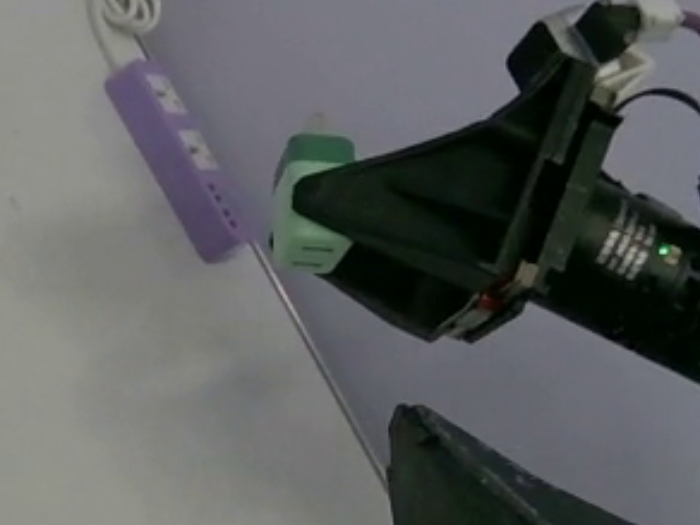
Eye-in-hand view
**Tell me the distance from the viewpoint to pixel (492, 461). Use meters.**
0.119 metres.

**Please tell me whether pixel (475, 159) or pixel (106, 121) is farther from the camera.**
Pixel (106, 121).

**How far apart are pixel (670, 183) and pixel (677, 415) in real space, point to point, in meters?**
0.174 metres.

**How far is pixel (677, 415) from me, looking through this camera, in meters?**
0.752 metres.

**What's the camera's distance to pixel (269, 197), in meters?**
0.840 metres.

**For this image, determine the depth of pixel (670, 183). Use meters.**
0.737 metres.

